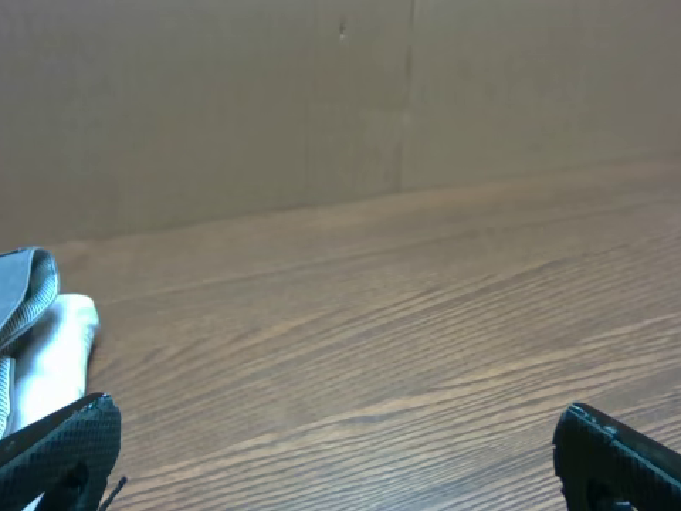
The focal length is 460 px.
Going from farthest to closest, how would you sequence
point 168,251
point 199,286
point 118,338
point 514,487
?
point 168,251, point 199,286, point 118,338, point 514,487

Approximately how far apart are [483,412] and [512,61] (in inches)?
21.60

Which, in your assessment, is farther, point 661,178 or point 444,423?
point 661,178

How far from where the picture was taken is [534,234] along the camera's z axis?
1.896ft

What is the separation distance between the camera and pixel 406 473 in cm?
28.1

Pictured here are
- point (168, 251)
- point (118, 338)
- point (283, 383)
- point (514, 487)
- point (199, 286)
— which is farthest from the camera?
point (168, 251)

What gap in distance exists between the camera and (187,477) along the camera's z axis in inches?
10.95

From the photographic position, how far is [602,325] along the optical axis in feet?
1.351

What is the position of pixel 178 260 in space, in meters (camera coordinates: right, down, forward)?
(-0.183, 0.006, 0.518)

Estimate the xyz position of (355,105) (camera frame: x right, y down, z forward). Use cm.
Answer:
(2.0, -19.9, 61.5)

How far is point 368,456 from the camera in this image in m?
0.292

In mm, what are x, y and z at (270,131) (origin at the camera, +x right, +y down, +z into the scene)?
(-89, -158, 588)

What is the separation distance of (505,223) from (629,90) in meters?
0.410

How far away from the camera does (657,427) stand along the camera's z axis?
0.311 m

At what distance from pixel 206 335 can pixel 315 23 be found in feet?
1.264

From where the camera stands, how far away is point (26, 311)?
1.003ft

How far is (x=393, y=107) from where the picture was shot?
636 mm

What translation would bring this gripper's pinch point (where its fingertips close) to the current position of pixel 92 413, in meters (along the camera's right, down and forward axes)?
(-0.045, -0.004, -0.009)

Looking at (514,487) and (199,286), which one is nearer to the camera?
(514,487)

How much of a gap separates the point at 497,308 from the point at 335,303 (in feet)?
0.504

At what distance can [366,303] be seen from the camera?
0.446m

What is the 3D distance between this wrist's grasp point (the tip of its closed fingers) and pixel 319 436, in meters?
0.228

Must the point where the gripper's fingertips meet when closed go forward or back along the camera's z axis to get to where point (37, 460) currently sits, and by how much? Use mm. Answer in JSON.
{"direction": "back", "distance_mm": 25}

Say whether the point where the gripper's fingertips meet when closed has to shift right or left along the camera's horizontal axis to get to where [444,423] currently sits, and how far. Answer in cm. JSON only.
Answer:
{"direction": "right", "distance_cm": 7.3}

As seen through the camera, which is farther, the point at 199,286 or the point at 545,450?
the point at 199,286

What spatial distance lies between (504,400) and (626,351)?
0.432 ft

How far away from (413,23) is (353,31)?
84 mm
